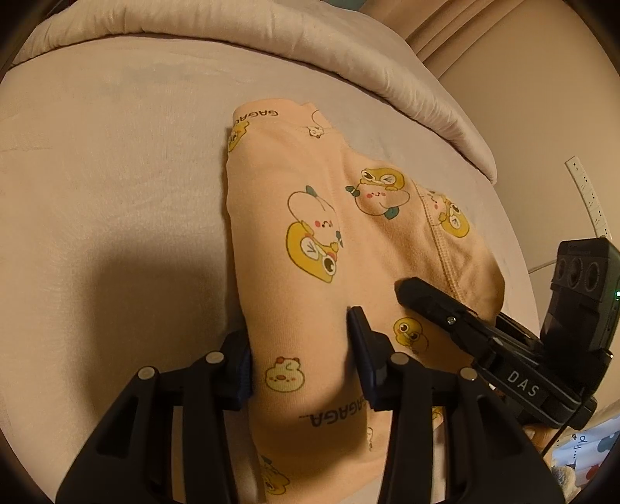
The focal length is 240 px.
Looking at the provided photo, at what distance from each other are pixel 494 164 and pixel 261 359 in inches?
32.90

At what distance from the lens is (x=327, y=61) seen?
248 millimetres

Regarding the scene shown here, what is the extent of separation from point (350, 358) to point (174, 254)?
92 mm

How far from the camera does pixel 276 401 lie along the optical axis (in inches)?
2.93

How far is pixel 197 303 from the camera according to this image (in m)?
0.098

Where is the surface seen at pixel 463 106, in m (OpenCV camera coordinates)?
(0.858, -0.818, 0.925)

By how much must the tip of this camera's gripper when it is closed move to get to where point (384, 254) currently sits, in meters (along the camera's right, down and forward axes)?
(0.049, -0.034, 0.016)

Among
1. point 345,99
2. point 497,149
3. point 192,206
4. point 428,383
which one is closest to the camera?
point 428,383

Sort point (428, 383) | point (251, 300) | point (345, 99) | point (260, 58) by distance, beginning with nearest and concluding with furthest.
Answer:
point (428, 383) < point (251, 300) < point (260, 58) < point (345, 99)

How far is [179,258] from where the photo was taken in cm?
10.2

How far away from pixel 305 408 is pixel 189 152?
5.84 inches

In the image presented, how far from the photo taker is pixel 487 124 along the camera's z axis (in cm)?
84.0

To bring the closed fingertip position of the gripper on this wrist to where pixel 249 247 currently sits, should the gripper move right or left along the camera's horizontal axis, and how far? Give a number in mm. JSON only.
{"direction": "left", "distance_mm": 25}

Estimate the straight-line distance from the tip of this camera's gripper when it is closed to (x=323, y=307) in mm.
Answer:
42

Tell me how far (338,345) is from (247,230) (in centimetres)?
6.2

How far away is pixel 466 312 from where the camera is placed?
0.357 feet

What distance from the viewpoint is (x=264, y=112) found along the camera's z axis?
0.129 m

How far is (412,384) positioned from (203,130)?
179mm

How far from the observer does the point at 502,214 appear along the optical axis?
0.510 metres

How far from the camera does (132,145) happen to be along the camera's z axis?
0.106 m

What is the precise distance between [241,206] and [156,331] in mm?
70

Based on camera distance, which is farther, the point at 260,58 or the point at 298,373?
the point at 260,58

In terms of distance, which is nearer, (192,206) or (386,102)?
(192,206)

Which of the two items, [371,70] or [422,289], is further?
[371,70]

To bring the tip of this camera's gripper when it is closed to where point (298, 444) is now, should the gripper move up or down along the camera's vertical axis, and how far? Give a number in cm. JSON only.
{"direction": "down", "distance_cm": 3.7}

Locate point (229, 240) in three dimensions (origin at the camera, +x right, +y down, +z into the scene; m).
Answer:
(-0.041, -0.007, 0.118)

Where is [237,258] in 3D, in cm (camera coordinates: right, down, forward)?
(-3.2, 0.2, 10.3)
